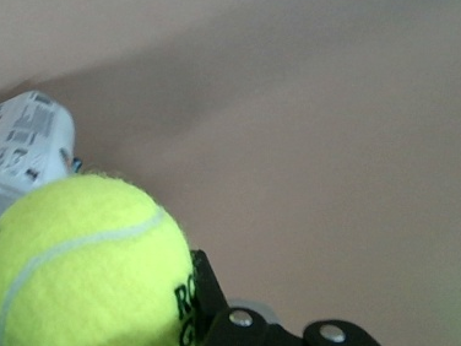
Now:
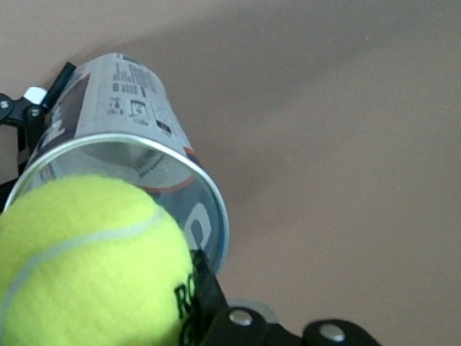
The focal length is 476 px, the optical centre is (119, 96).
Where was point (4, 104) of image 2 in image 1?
out of view
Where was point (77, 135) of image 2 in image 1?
out of view
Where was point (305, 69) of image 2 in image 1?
[201, 110]
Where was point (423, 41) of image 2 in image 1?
[302, 92]
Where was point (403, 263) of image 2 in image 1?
[281, 275]
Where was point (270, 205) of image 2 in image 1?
hidden
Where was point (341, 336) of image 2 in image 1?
on the gripper
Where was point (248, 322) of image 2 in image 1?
on the gripper
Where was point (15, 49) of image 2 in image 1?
out of view
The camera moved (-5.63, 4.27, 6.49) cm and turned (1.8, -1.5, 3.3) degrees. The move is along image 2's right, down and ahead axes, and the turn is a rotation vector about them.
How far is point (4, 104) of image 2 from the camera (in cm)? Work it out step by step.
Same point in image 1: out of view, so can't triangulate
Depth by eye: about 27.6 cm
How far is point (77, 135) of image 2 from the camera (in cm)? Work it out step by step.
Same point in image 1: out of view, so can't triangulate
Depth by eye: about 17.0 cm
